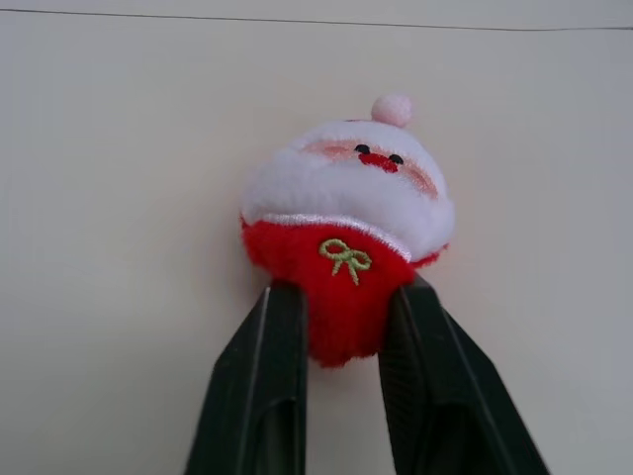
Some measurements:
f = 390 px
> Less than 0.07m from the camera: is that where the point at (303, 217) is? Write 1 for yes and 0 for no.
0
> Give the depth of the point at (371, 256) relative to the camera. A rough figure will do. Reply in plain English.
Measured from the camera, the point at (371, 256) is 0.09m away.
